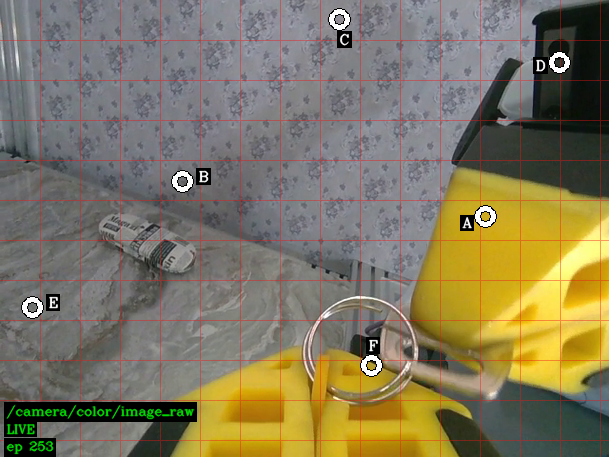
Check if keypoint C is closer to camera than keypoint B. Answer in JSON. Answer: {"result": true}
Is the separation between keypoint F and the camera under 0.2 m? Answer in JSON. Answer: {"result": true}
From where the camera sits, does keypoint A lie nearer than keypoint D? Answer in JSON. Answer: {"result": true}
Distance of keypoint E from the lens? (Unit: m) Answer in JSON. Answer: {"result_m": 0.465}
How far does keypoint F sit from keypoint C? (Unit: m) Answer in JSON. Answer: {"result_m": 0.621}
